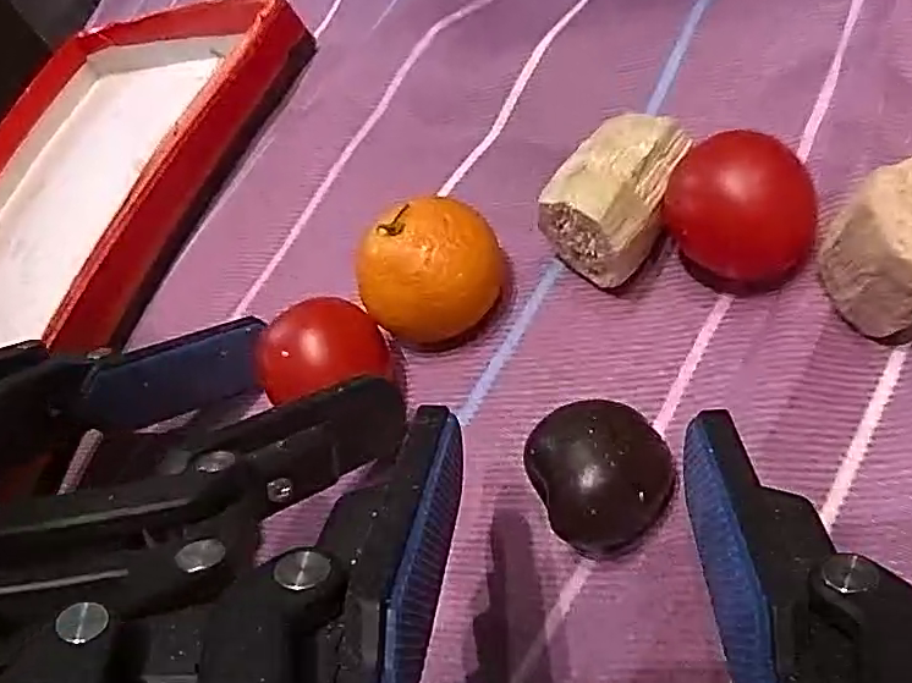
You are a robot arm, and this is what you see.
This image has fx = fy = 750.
**Question:** The larger red fruit @ (737, 203) less wide than 7.4cm? Reply YES or NO.
**Answer:** YES

**Question:** In terms of depth, which comes first from the camera: the larger red fruit @ (737, 203) or the red-rimmed tray?
**Answer:** the larger red fruit

